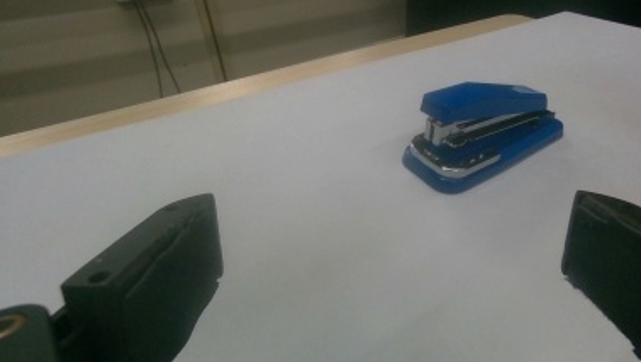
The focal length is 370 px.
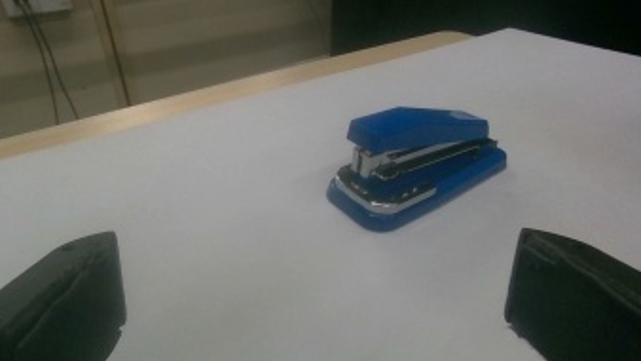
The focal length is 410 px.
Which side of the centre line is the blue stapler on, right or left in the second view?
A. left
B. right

B

